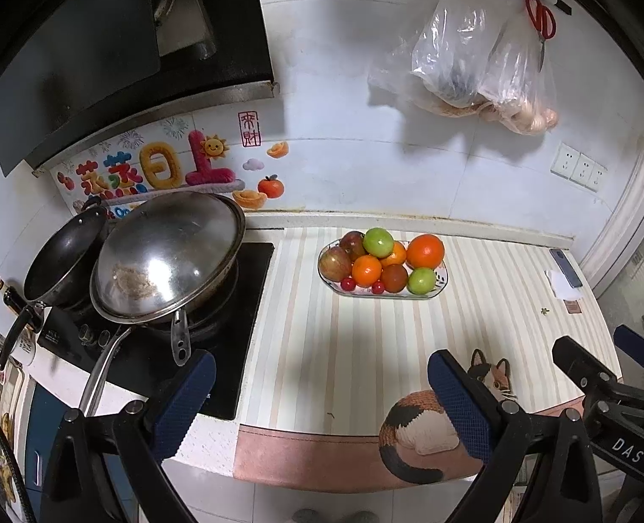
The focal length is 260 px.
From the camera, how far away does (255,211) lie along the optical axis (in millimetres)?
634

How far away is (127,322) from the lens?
0.935 feet

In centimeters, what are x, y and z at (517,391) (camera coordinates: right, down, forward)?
(37.2, 23.8, 34.2)

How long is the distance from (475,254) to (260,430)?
617mm

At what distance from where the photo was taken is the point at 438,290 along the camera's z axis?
19.11 inches

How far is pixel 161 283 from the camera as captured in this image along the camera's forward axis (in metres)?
0.315

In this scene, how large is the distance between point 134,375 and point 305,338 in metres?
0.354

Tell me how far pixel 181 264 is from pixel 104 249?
0.169 metres

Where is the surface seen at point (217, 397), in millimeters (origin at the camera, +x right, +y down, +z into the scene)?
(-174, 222, 362)

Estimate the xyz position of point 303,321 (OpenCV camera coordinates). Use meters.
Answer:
(-0.034, 0.111, 0.468)

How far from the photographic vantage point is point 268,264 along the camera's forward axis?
564 mm

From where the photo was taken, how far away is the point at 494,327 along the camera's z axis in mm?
442

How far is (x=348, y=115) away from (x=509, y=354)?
56.9 cm

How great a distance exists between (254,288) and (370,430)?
348 mm

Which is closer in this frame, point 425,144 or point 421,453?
point 421,453

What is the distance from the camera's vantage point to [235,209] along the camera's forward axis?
0.452m

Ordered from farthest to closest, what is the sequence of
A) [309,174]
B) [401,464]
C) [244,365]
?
1. [309,174]
2. [244,365]
3. [401,464]

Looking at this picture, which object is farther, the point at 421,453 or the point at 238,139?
the point at 238,139

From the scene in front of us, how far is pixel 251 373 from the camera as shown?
1.306 feet

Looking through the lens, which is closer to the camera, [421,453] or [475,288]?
[421,453]

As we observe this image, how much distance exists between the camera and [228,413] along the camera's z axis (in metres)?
0.344

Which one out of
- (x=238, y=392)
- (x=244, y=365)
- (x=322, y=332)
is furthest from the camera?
(x=322, y=332)

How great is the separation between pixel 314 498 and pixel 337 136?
0.645 m
